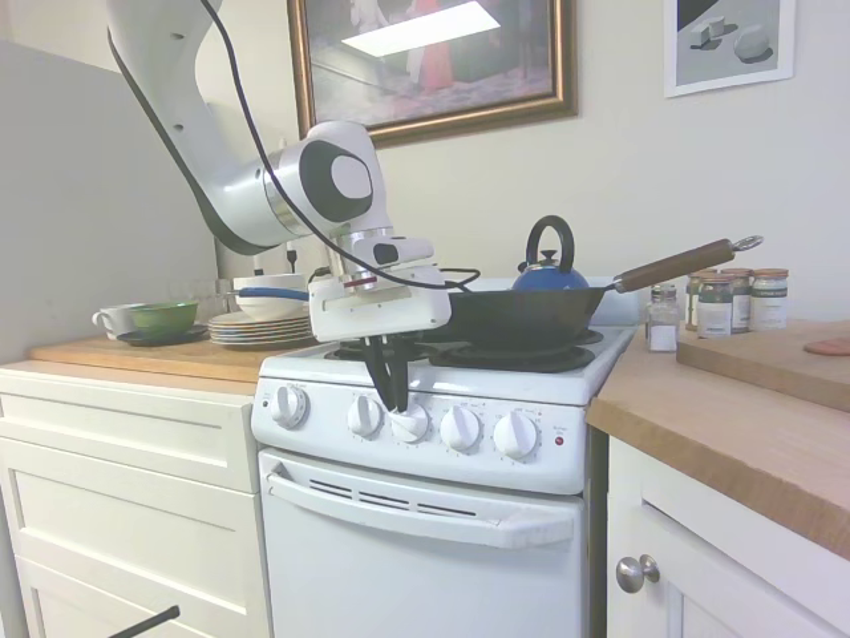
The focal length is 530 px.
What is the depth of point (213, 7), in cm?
44.4
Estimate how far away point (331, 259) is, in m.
0.63
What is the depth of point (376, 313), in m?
0.63
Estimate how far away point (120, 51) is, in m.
0.46
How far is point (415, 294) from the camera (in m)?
0.60
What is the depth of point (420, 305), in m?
0.60
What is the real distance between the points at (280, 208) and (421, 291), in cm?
17.3
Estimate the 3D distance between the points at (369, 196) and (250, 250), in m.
0.15
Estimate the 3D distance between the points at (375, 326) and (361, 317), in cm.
2.2
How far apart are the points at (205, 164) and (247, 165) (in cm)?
4.2
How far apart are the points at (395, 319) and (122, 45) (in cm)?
36.7
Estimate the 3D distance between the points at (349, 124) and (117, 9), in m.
0.24
